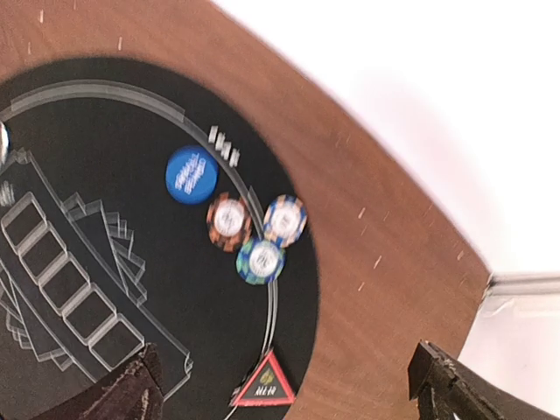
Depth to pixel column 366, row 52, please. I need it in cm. The depth is 28.3 cm.
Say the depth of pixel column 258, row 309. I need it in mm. Approximately 268 mm.
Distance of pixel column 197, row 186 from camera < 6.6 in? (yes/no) no
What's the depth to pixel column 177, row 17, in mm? That's 302 mm.
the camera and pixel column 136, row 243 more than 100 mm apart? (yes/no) yes
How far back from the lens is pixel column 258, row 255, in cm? I'd estimate 27.2 cm.
